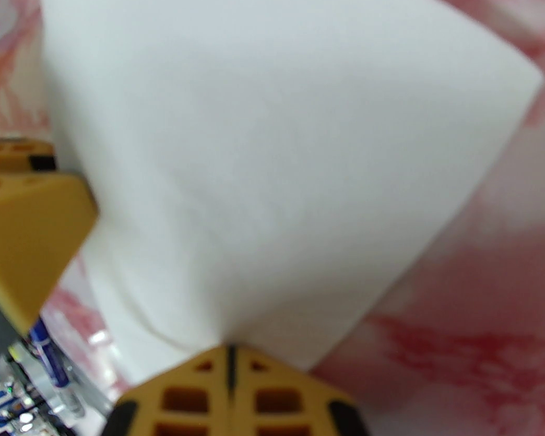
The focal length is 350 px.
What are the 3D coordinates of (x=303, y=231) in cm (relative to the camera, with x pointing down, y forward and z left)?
(0.3, 6.9, -0.6)

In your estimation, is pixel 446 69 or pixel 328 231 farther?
pixel 328 231

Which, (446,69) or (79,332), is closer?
(446,69)

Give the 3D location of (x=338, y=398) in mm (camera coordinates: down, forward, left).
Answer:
(38, 65, -15)

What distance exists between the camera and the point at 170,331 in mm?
107

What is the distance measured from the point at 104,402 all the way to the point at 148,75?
26.7cm

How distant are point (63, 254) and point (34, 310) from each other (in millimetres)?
17

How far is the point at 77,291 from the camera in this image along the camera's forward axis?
0.506 ft

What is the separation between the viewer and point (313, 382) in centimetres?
7.2

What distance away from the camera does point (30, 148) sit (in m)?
0.097

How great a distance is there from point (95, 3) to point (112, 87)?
1.08 inches

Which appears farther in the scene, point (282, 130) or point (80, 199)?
point (80, 199)

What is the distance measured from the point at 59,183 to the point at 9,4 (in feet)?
0.464

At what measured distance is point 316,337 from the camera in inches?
3.02

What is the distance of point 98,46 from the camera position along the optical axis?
7.8 cm

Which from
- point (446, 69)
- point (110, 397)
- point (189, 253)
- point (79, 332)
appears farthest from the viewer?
point (110, 397)

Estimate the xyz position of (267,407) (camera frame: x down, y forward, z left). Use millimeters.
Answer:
(45, 74, 0)

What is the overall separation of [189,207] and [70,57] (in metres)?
0.064

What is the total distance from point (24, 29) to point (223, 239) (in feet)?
0.457

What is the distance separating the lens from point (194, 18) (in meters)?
0.063

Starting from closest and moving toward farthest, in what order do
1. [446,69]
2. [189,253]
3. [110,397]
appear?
[446,69]
[189,253]
[110,397]

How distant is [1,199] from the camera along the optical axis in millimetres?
57

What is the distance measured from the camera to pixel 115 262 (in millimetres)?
111
